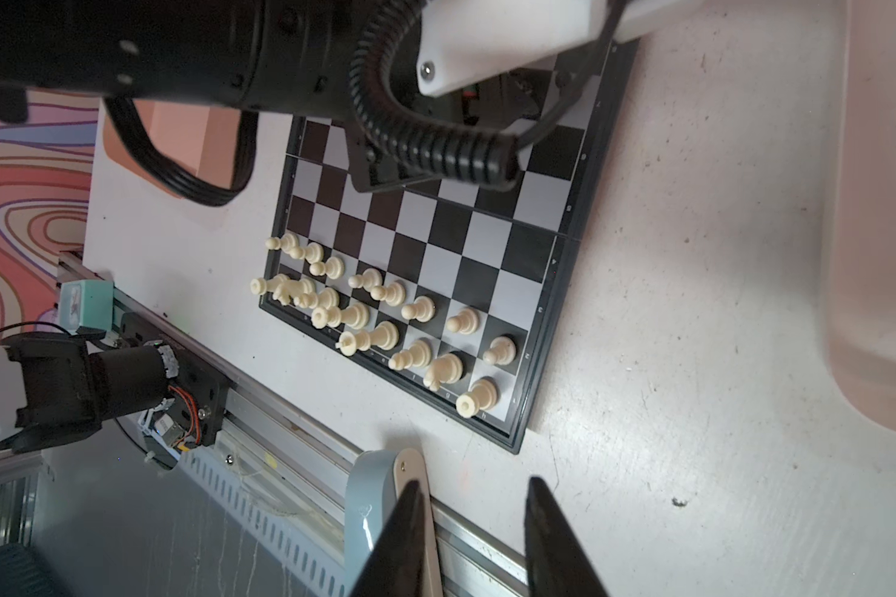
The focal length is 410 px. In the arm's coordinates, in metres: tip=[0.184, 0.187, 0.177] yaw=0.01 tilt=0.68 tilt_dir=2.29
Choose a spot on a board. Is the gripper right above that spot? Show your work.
Board: pixel (480, 249)
Spot straight below the gripper: (597, 368)
Offset right in the picture ≈ -0.066 m
Offset up in the picture ≈ 0.068 m
Picture right, in the arm's axes = (cos(yaw), sin(yaw)) = (cos(0.01), sin(0.01)) = (1.000, 0.010)
Picture up, in the arm's axes = (-sin(yaw), cos(yaw)) = (-0.010, 1.000)
Move = offset right · picture right + offset up · picture up = -0.066 · (1.000, 0.010) + 0.068 · (-0.010, 1.000) = (-0.067, 0.067) m
New position = tip + move = (0.184, 0.187) + (-0.067, 0.067) = (0.117, 0.254) m
Length of the move = √((-0.067)² + 0.067²) = 0.095 m
Lined up (within 0.02 m)? 0.095 ≥ 0.02, so no
